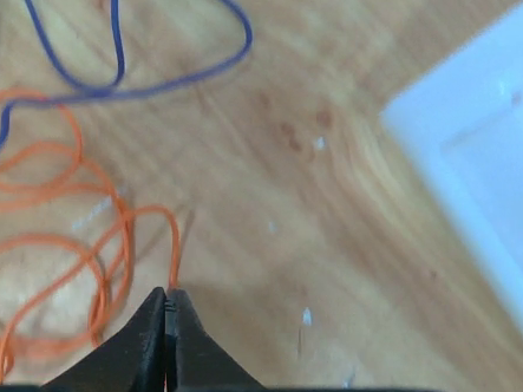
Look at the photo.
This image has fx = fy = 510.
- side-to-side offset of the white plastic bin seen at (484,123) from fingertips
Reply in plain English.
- Just about 2.7 inches to the right.
